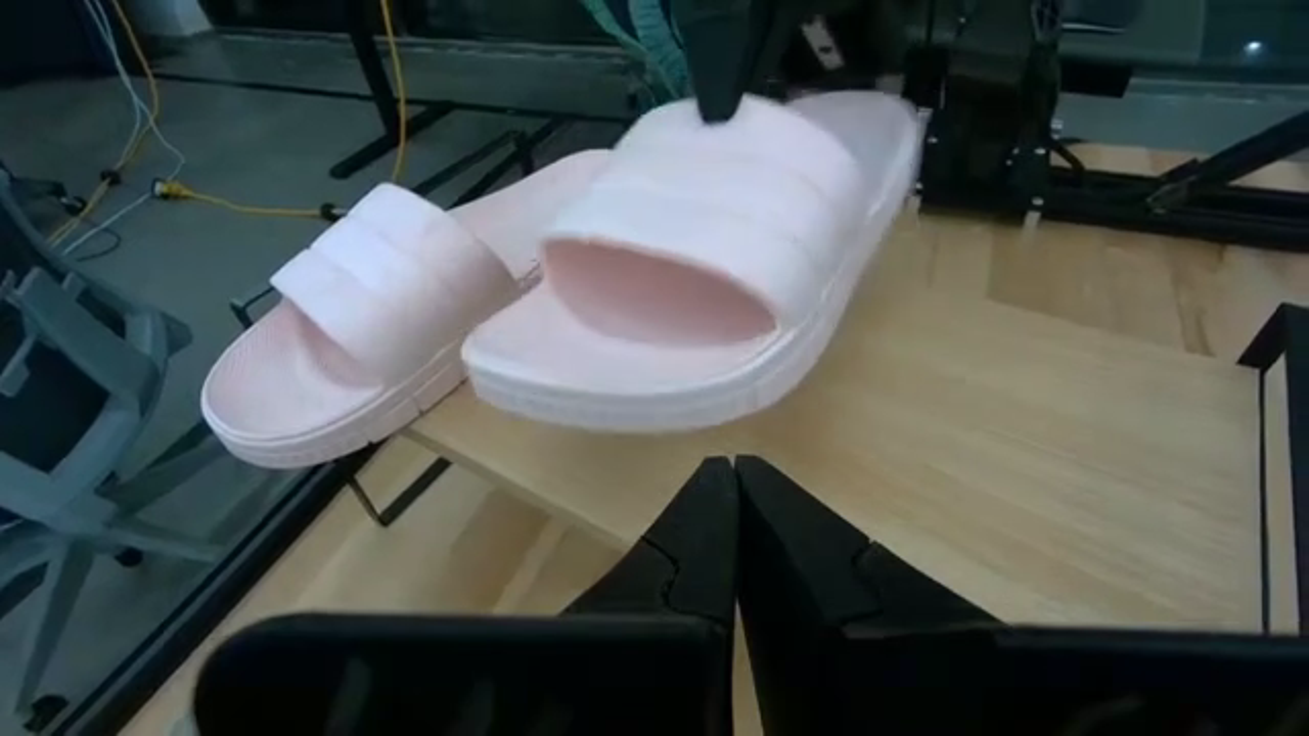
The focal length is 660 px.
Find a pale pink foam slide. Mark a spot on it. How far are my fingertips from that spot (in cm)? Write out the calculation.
Where the fingertips would meet: pixel (721, 489), depth ≈ 11.0 cm
Pale pink foam slide: pixel (710, 246), depth ≈ 20.0 cm
Forward = object depth - fingertip depth = 20.0 - 11.0 = 9.0 cm
Right of the fingertips ≈ 0.5 cm
Down from the fingertips ≈ -5.8 cm
Straight-line distance = sqrt(forward^2 + right^2 + down^2) = sqrt(9.0^2 + 0.5^2 + (-5.8)^2) = 10.7 cm
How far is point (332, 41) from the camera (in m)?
4.423
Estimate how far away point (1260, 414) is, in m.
0.266
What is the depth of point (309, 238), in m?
2.534
